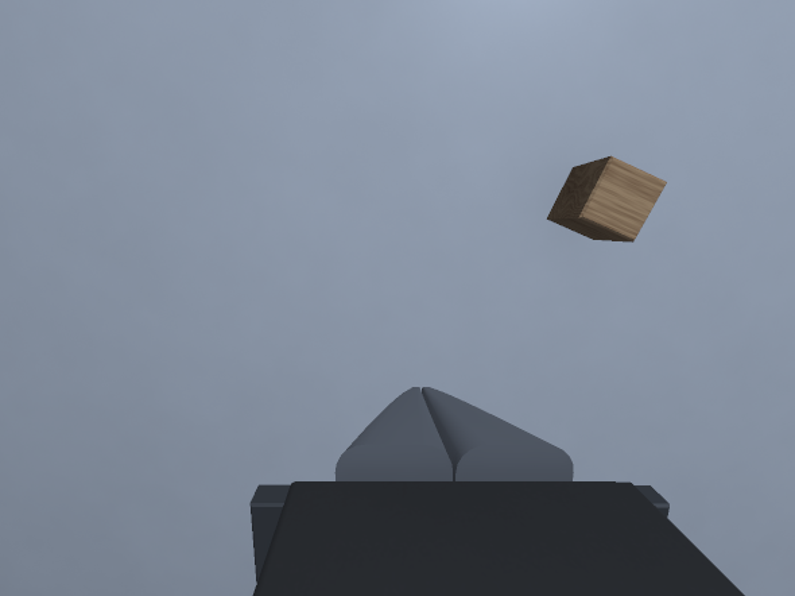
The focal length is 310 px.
**Question:** if the hand moves 2 cm straight ahead, does it still fall short of the cube @ <607, 200>
Answer yes or no.
**Answer:** Yes

**Question:** In this camera frame, is the cube @ <607, 200> above or below where the gripper is pointing, i.e. should it move up or down?
**Answer:** Up

**Question:** How far is the point at <740, 507> from where the picture was taken? No need to be exact.
**Answer:** 22 cm

